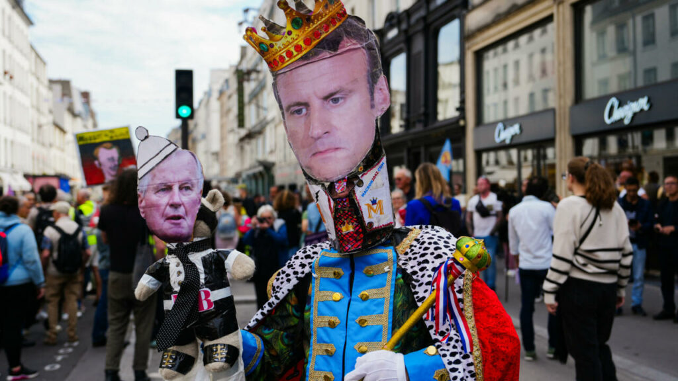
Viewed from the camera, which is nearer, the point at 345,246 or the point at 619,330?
the point at 345,246

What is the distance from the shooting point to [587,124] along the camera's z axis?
1121 cm

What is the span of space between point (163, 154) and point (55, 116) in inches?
2604

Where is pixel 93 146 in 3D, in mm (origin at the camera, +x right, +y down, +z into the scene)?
(-2119, -380, 4699)

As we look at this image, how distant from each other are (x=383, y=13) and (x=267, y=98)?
19.9 m

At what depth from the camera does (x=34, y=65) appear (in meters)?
47.3

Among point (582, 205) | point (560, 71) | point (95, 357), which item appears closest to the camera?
point (582, 205)

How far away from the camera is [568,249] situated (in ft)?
14.0

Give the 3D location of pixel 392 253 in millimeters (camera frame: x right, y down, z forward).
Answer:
(190, 222, 1913)

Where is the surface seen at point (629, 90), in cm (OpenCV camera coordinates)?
(547, -187, 1023)

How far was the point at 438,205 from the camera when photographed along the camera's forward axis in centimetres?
582

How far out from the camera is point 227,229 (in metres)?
8.08

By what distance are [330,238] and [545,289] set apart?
2.99 meters

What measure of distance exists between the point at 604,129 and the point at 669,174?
5.13ft

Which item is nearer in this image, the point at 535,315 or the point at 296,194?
the point at 535,315

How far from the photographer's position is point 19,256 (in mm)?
5953

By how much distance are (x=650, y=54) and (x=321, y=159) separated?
10.4m

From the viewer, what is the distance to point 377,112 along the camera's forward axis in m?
1.92

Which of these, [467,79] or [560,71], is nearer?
[560,71]

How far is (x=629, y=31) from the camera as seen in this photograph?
34.4ft

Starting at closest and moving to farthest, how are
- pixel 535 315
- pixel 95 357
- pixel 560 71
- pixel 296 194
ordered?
pixel 95 357 → pixel 535 315 → pixel 296 194 → pixel 560 71

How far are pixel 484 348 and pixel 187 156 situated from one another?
3.74 feet

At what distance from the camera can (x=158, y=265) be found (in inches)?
73.8
